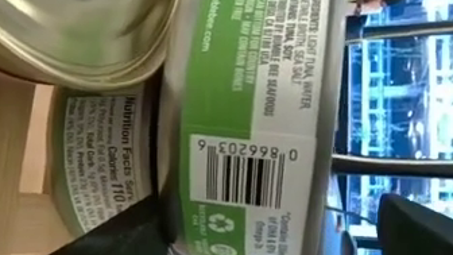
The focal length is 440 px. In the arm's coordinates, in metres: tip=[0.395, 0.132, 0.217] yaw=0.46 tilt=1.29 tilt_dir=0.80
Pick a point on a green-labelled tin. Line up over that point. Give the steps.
Green-labelled tin: pixel (248, 103)
Going straight down, the gripper lands at: (84, 200)
Offset right in the picture ≈ -0.022 m (measured parallel to the ground, though from here the point appears right of the landing spot)
Offset up in the picture ≈ 0.027 m
Picture right, in the arm's axes = (cos(yaw), sin(yaw)) = (cos(0.46), sin(0.46)) = (0.896, 0.444)
Picture up, in the arm's axes = (-sin(yaw), cos(yaw)) = (-0.444, 0.896)
Move = offset right × picture right + offset up × picture up = -0.022 × (0.896, 0.444) + 0.027 × (-0.444, 0.896) = (-0.032, 0.014) m
Goal = tip + move = (0.395, 0.132) + (-0.032, 0.014) = (0.363, 0.146) m
Distance to move = √((-0.032)² + 0.014²) = 0.035 m
Lined up before the move (within 0.02 m)? 0.035 ≥ 0.02, so no
